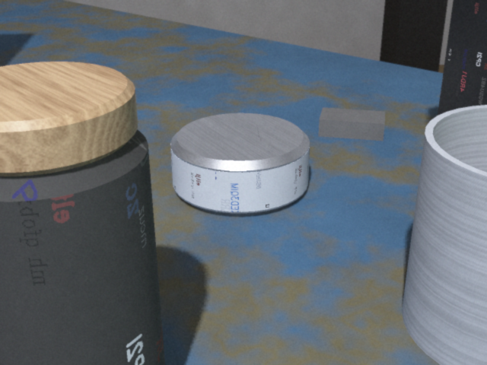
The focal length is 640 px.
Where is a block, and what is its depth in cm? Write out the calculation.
Pixel: (351, 124)
Edges: (319, 121), (383, 126)
Apparent size = sqrt((383 - 319)**2 + (126 - 121)**2) = 64 px
Real size ~ 4.7 cm
Distance = focal length * real size / apparent size = 640 * 4.7 / 64 = 47.0 cm
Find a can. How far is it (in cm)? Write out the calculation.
Pixel: (240, 163)
Edges: (172, 164), (308, 164)
Apparent size = 308 - 172 = 136 px
Real size ~ 8.1 cm
Distance = focal length * real size / apparent size = 640 * 8.1 / 136 = 38.1 cm
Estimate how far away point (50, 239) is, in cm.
17.0
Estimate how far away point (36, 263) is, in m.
0.17
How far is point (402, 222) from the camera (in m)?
0.36
